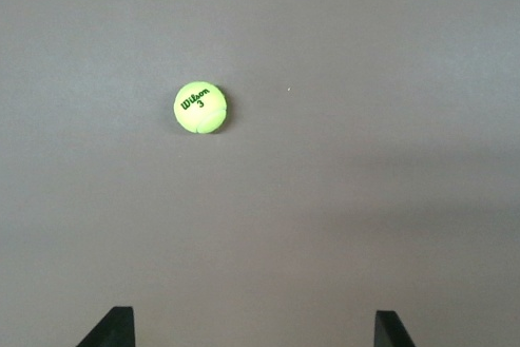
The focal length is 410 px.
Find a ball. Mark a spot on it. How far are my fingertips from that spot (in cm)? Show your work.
Where the fingertips would meet: pixel (255, 333), depth ≈ 16.4 cm
Ball: pixel (200, 107), depth ≈ 51.7 cm
Ahead = object depth - fingertip depth = 51.7 - 16.4 = 35.3 cm
Right of the fingertips ≈ -9.0 cm
Down from the fingertips ≈ -15.3 cm
Total distance = sqrt(ahead^2 + right^2 + down^2) = sqrt(35.3^2 + (-9.0)^2 + (-15.3)^2) = 39.5 cm
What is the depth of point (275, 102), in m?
0.577
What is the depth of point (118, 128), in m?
0.580
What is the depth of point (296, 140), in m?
0.586
